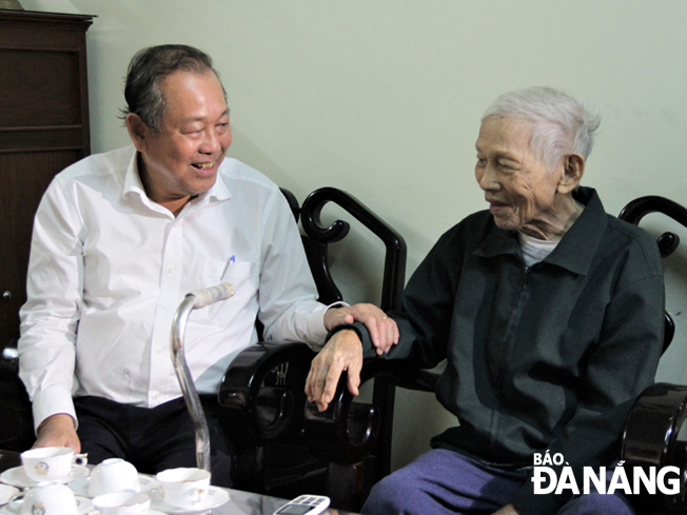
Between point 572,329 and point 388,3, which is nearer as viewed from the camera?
point 572,329

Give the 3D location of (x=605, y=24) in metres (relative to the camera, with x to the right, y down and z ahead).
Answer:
(0.63, -0.56, 1.85)

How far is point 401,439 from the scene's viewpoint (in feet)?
7.64

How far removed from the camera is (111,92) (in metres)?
2.68

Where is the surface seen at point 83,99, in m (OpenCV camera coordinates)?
(-0.90, -0.55, 2.64)

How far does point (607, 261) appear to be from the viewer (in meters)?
1.52

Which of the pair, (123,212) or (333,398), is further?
(123,212)

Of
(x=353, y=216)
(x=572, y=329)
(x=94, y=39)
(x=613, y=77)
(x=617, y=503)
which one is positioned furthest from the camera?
(x=94, y=39)

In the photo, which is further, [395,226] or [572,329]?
[395,226]

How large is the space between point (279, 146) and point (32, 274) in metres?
0.84

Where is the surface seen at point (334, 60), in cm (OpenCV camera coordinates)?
(-3, -58, 223)

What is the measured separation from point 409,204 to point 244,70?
2.32ft

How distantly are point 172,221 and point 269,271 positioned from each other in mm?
280

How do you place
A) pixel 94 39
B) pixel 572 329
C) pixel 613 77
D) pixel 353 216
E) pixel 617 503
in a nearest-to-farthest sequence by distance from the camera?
pixel 617 503, pixel 572 329, pixel 613 77, pixel 353 216, pixel 94 39

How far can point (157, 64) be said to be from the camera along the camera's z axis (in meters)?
1.80

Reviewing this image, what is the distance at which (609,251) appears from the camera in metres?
1.53

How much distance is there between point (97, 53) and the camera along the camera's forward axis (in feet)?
8.79

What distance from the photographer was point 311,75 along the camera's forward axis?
7.48 feet

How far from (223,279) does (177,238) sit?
0.15m

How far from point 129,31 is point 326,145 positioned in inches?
34.1

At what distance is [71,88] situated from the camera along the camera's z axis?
263 centimetres

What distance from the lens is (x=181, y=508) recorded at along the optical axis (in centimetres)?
119

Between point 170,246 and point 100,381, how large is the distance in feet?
1.21
